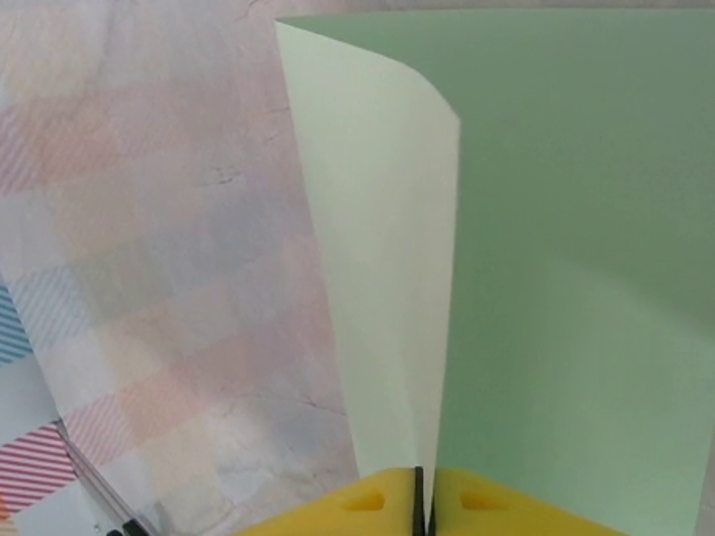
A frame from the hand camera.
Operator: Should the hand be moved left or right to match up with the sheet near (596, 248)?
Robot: Right
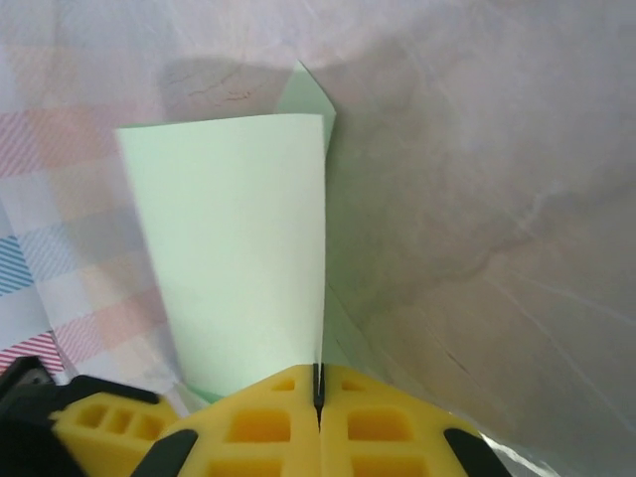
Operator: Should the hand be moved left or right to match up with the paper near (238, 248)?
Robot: Left
